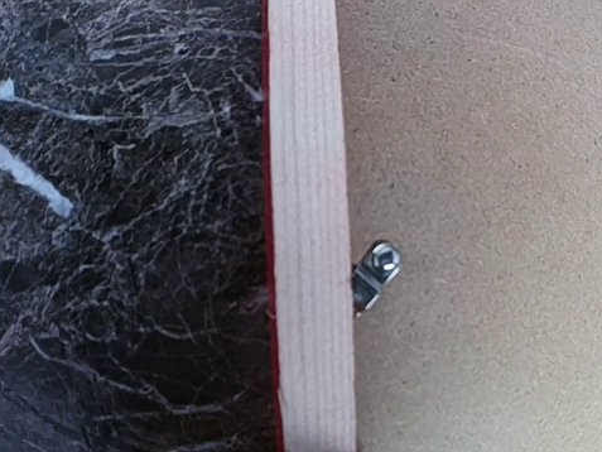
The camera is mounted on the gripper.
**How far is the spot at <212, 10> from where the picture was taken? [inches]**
4.2 in

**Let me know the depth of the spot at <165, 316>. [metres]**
0.099 m

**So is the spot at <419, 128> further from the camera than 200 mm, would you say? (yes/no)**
No

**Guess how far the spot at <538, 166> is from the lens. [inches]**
4.3 in

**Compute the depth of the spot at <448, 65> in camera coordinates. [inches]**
4.3 in

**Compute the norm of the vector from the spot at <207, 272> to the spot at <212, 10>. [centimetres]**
7.0 cm

